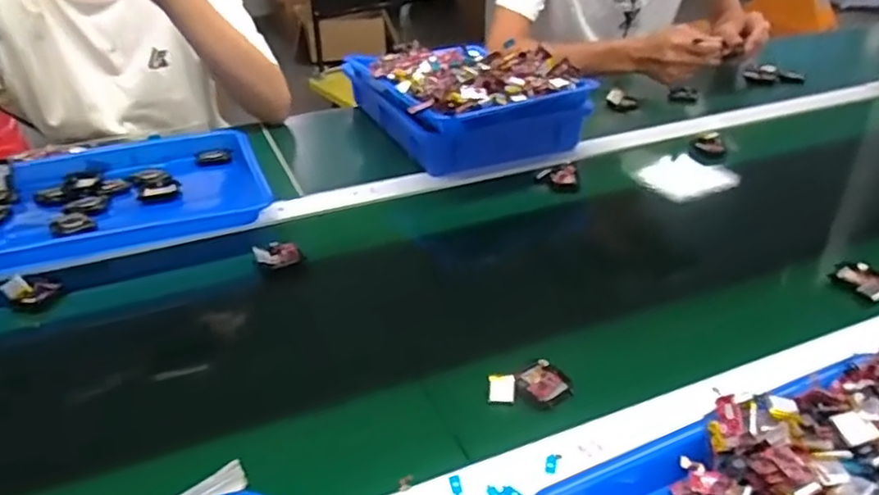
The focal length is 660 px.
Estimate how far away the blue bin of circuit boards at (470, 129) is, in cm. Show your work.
Edge pixels: (350, 82), (593, 108)
Real size ≈ 34.6 cm
Size in the image = √((593 - 350)² + (108 - 82)²) = 244 px
Distance from the camera = focal length × real size / size in the image = 660 × 34.6 / 244 = 93.6 cm
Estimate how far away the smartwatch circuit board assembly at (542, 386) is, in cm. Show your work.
Edge pixels: (523, 397), (562, 371)
Real size ≈ 3.7 cm
Size in the image = √((562 - 523)² + (397 - 371)²) = 47 px
Distance from the camera = focal length × real size / size in the image = 660 × 3.7 / 47 = 52.0 cm
